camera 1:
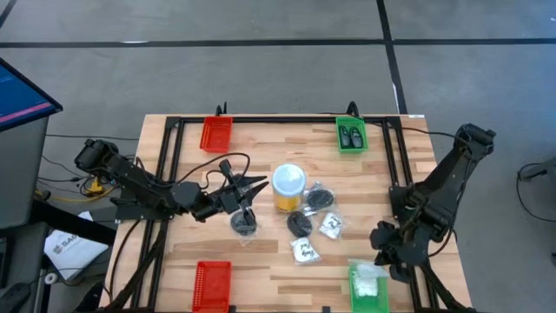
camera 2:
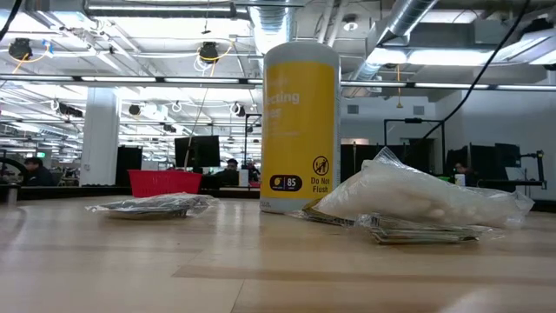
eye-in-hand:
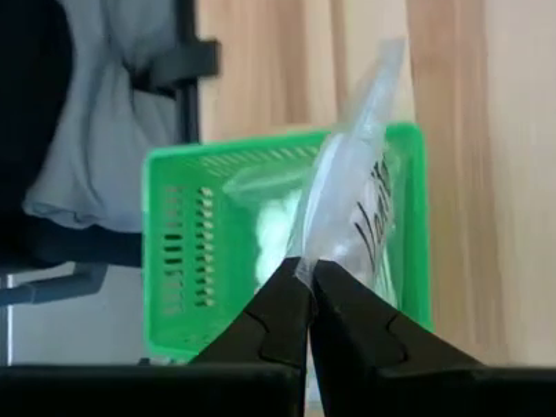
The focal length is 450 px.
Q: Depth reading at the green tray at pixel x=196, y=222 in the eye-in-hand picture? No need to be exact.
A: 27 cm
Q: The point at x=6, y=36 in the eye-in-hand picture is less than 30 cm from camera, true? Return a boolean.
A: false
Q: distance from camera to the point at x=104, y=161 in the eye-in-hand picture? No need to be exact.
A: 60 cm
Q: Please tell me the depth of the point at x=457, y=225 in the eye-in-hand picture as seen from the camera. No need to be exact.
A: 23 cm
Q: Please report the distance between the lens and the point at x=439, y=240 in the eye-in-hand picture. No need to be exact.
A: 23 cm
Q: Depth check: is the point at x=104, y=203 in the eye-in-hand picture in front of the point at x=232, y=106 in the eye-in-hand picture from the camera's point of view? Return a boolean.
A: false
